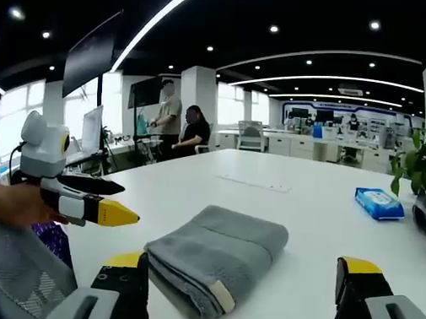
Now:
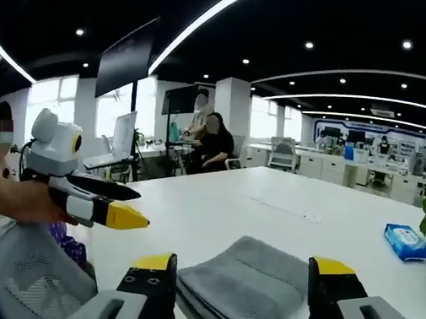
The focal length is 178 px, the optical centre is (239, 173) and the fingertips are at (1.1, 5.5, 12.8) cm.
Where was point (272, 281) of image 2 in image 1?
[239, 243]
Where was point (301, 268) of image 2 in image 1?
[270, 229]
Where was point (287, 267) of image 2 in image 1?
[254, 229]
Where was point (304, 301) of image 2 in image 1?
[275, 262]
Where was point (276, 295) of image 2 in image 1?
[244, 256]
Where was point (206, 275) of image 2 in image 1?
[173, 244]
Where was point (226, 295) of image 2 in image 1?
[192, 259]
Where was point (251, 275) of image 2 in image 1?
[217, 239]
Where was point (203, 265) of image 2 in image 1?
[170, 235]
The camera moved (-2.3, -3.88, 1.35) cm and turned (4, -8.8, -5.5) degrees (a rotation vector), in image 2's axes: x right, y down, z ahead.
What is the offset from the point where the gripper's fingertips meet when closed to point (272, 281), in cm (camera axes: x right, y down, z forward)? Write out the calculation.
Same point in image 1: (239, 243)
Lens distortion: too large to triangulate
Estimated depth ≈ 22.2 cm
Right of the camera ≈ 4.7 cm
Down from the camera ≈ 15.7 cm
Offset = (right, down, depth) - fingertips = (4.7, 15.7, 22.2) - (1.1, 5.5, 12.8) = (3.6, 10.2, 9.4) cm
If I closed now, would that point be between the fingertips? no
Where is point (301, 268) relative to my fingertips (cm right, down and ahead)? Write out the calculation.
Same point in image 1: (270, 229)
Lens distortion: too large to triangulate
Estimated depth ≈ 24.6 cm
Right of the camera ≈ 10.0 cm
Down from the camera ≈ 15.4 cm
Offset = (right, down, depth) - fingertips = (10.0, 15.4, 24.6) - (1.1, 5.5, 12.8) = (8.9, 9.9, 11.8) cm
If I closed now, would that point be between the fingertips? no
